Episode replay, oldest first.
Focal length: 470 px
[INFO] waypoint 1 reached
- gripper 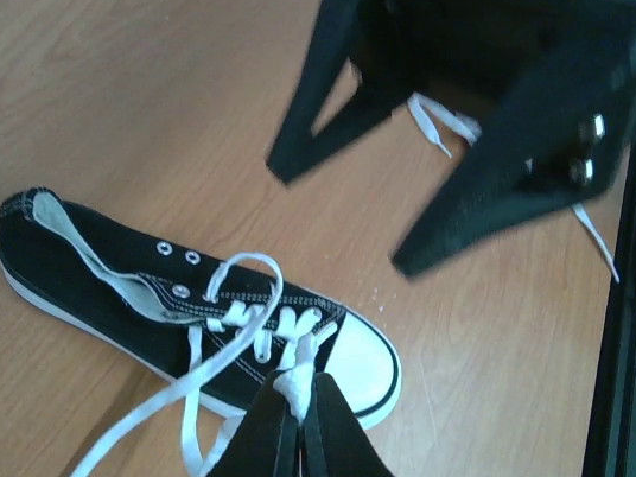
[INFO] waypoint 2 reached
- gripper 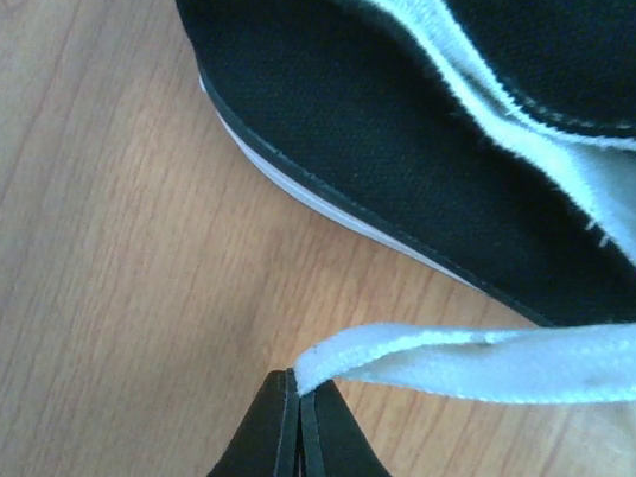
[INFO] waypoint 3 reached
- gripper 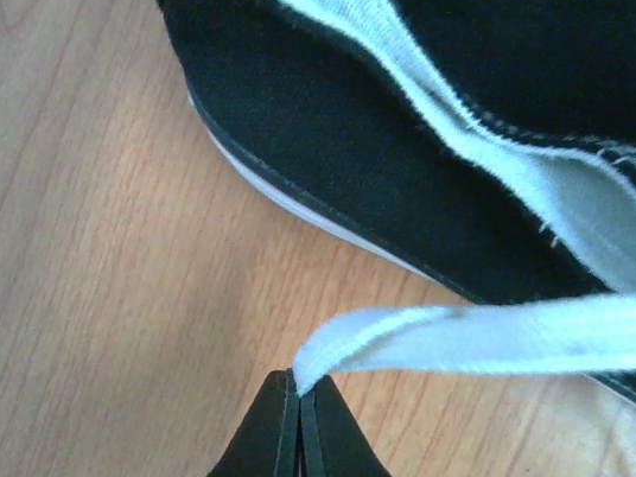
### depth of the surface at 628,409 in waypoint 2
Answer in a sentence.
The camera is 110 mm from the surface at 628,409 in waypoint 2.

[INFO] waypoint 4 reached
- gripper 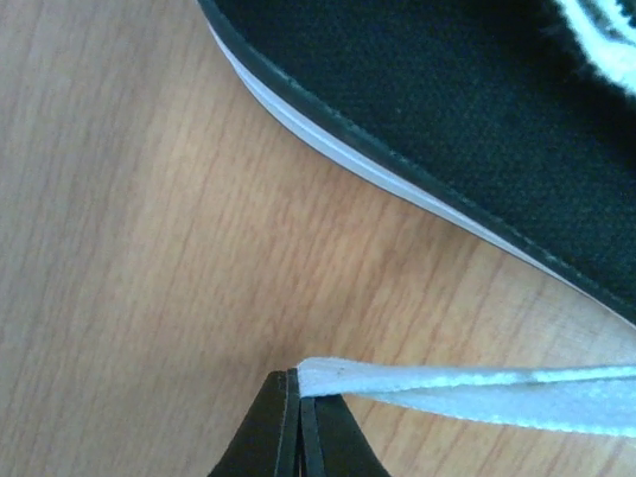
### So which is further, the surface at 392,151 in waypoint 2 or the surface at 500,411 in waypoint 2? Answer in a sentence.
My answer is the surface at 500,411 in waypoint 2.

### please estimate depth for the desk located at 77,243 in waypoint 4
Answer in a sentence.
The camera is 102 mm from the desk located at 77,243 in waypoint 4.

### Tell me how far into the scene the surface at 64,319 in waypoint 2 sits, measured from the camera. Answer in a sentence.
It's 124 mm away.

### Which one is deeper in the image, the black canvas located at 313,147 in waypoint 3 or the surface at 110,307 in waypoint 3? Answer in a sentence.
The farther one is the surface at 110,307 in waypoint 3.

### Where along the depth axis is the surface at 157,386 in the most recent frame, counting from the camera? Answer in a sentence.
I'd say 105 mm.

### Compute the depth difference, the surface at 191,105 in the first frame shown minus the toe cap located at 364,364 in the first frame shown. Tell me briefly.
About 75 mm.

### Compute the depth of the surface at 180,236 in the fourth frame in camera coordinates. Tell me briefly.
99 mm or so.

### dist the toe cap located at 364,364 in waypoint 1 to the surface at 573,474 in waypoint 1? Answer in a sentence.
My estimate is 204 mm.

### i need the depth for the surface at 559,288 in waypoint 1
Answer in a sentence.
That's 429 mm.

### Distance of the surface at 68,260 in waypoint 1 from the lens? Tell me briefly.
Looks like 245 mm.

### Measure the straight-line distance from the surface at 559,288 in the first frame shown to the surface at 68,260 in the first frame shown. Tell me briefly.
Straight line: 400 mm.

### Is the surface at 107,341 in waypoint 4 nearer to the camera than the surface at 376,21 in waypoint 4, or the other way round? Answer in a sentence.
The surface at 376,21 in waypoint 4 sits closer.

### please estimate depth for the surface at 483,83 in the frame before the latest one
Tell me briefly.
82 mm or so.

